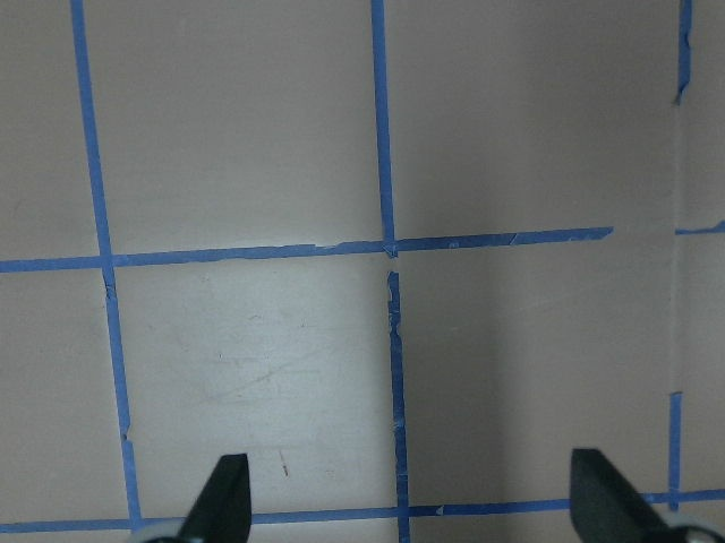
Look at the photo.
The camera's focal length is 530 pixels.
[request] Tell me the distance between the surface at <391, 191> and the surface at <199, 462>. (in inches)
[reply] 11.5 inches
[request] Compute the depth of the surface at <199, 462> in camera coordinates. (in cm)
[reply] 46.7 centimeters
